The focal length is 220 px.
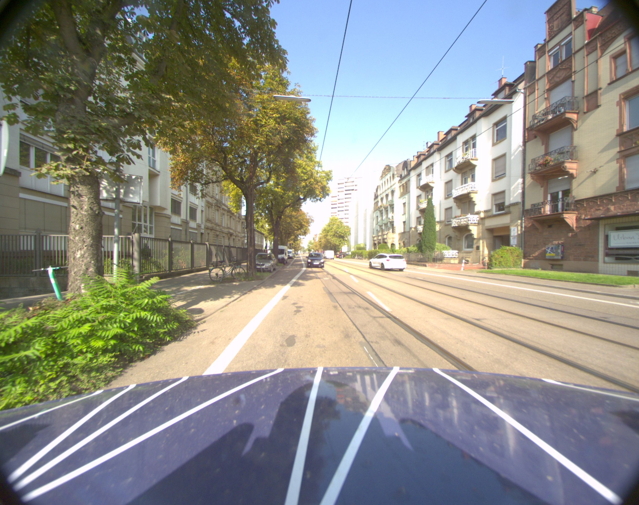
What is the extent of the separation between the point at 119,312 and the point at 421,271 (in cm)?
2027

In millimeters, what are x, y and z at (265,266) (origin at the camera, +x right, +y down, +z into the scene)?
(-4114, 866, 16595)

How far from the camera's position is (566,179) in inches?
644

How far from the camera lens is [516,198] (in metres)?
19.7

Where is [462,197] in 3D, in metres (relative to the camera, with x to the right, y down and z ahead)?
(16.40, -6.58, 25.95)

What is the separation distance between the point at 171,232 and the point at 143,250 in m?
14.4

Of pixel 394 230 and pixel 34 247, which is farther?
pixel 394 230

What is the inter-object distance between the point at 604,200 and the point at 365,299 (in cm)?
1834

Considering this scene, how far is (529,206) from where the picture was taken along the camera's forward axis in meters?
18.8

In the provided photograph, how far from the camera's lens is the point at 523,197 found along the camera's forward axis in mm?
19275

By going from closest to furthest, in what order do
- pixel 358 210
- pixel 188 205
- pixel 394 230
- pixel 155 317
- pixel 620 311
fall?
pixel 155 317 < pixel 620 311 < pixel 188 205 < pixel 394 230 < pixel 358 210

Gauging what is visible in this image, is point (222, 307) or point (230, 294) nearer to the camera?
point (222, 307)

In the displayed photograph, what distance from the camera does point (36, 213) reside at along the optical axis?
10961mm

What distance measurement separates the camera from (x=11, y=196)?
10013 mm

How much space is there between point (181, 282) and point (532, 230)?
2577 centimetres

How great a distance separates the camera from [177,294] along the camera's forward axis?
328 inches

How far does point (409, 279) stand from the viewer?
13.5 meters

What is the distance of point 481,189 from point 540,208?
638 centimetres

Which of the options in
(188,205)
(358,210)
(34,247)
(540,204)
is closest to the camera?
(34,247)

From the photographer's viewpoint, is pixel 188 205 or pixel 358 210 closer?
pixel 188 205

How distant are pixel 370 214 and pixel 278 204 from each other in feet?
156

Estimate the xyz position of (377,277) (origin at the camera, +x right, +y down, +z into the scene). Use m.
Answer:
(3.62, 1.41, 14.32)

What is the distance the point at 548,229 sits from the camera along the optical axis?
56.8 ft
